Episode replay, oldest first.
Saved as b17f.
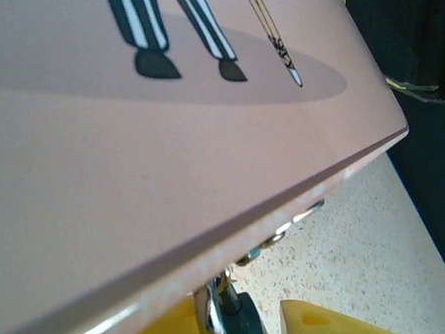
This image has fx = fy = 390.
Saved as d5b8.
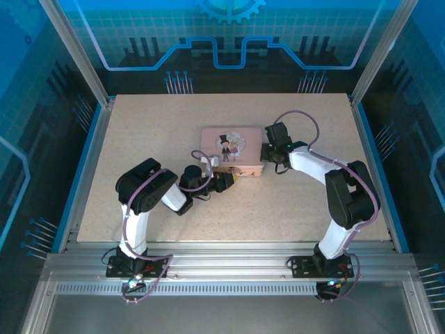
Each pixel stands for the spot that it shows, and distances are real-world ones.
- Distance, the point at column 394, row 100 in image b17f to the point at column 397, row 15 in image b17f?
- It's about 38 millimeters.
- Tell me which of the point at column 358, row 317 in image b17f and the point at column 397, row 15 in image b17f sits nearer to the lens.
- The point at column 397, row 15 in image b17f is closest.
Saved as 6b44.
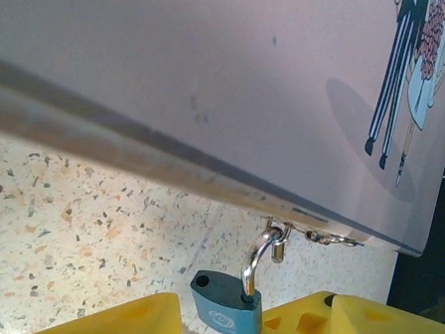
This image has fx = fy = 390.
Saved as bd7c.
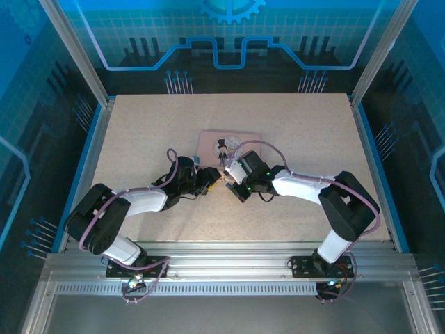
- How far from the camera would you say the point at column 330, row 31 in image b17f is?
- 122 millimeters from the camera.
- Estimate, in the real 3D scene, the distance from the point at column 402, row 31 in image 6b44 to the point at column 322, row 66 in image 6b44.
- I get 43 millimeters.
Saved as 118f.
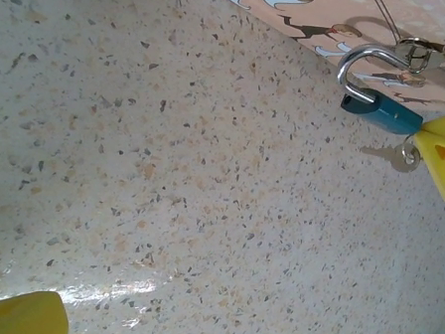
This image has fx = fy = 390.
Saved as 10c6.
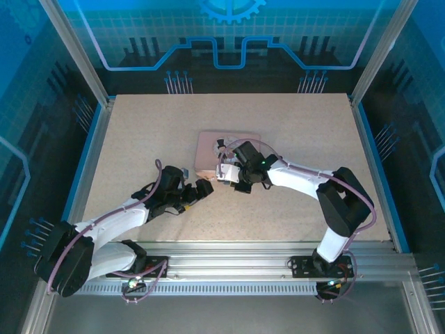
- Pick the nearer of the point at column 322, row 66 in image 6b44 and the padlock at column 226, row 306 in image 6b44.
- That's the point at column 322, row 66 in image 6b44.
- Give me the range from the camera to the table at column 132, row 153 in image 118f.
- 140 millimeters from the camera.
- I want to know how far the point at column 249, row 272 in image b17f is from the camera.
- Close to 183 millimeters.
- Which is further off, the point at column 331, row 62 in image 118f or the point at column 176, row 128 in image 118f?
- The point at column 331, row 62 in image 118f is more distant.
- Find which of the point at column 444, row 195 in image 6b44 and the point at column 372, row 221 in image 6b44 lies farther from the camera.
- The point at column 444, row 195 in image 6b44 is the farther one.
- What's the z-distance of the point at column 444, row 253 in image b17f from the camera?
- About 606 millimeters.
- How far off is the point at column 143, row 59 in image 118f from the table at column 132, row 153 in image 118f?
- Just about 33 millimeters.
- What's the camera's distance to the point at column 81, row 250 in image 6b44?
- Its depth is about 133 millimeters.
